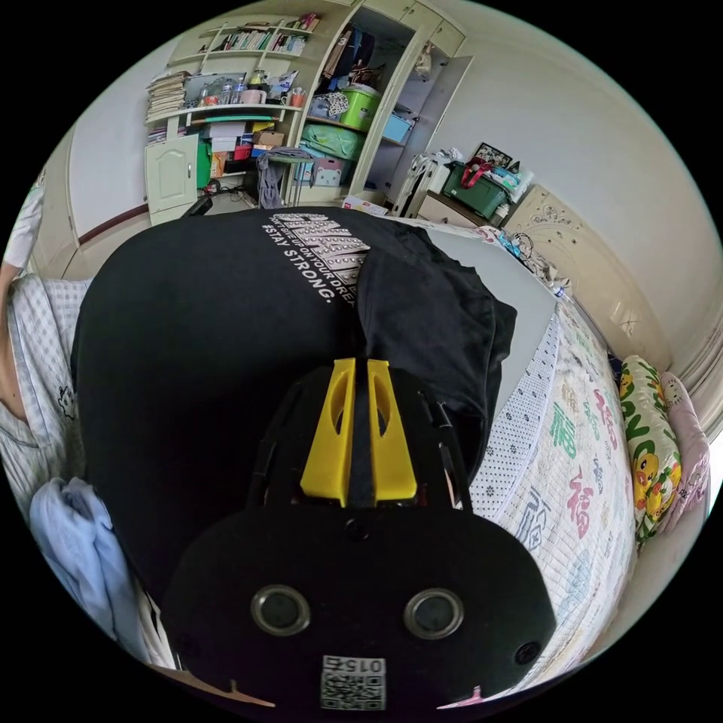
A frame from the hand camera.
> Less than 70 centimeters between the lens and the green crate at (474,192)? Reply YES or NO.
NO.
> Can you tell how far the surface at (293,187) is from the camera? Give it in centimeters.
147.5 centimeters.
> What's the length of the vector from the surface at (318,356) to the black shirt at (211,339)? Give it in centimeters.
10.2 centimeters.
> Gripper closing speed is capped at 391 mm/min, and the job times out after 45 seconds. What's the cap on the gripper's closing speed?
391 mm/min
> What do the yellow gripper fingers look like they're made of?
They appear to be made of plastic.
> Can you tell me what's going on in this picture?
A gripper with yellow fingers is held over a black garment with printed lettering spread out on a bed, with a cluttered wardrobe and shelves in the background.
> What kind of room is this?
It looks like a bedroom, with a bed, an open wardrobe and shelves.
> Estimate how far from the lens the surface at (520,249) is. Give it in centimeters.
110.7 centimeters.
